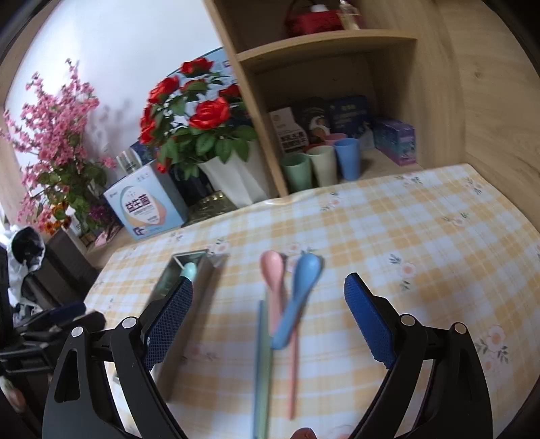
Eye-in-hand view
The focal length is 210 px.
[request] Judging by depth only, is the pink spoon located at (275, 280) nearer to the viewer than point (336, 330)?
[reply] No
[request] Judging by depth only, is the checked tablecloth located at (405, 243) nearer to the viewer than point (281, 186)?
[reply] Yes
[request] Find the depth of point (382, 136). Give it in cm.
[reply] 55.4 cm
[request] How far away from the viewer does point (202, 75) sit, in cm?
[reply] 38.5 cm
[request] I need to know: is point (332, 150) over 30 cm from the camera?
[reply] Yes
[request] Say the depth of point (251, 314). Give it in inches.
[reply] 11.0 in
